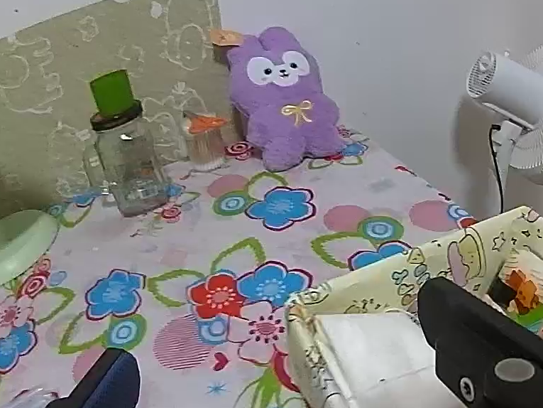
Can you estimate how wide the purple plush bunny actually is? In cm, please.
=> My estimate is 12.1 cm.
Which is farther from the spot the photo was taken from, the yellow cartoon-print fabric basket or the green lid?
=> The green lid is farther.
